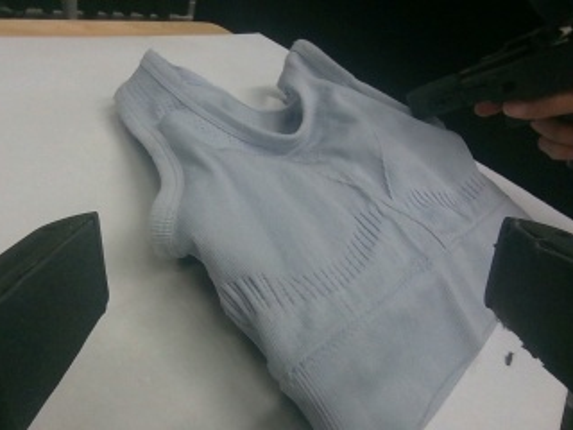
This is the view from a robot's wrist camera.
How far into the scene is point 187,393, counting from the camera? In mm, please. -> 162 mm
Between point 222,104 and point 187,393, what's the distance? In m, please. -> 0.208 m
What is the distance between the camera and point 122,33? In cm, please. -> 48.4 cm
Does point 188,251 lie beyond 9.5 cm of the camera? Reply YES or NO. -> YES
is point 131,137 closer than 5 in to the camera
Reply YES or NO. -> NO
